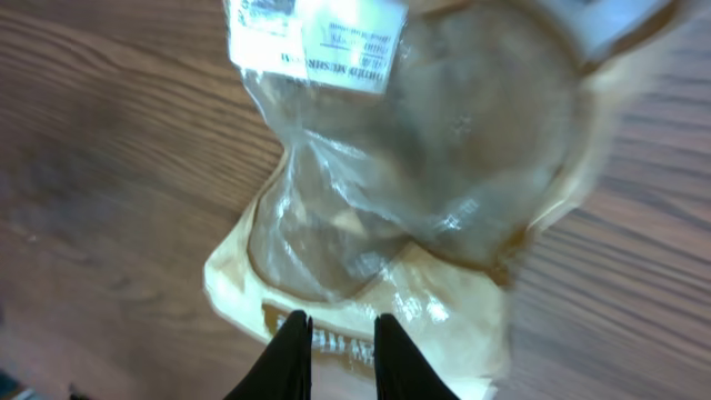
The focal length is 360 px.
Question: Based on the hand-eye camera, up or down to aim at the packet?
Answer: up

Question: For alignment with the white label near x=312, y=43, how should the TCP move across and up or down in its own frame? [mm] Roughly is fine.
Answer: left: 12 millimetres and up: 69 millimetres

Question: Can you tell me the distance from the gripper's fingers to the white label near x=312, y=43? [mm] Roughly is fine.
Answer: 83 millimetres

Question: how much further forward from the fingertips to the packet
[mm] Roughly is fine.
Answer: 66 millimetres

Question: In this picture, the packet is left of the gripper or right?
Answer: right

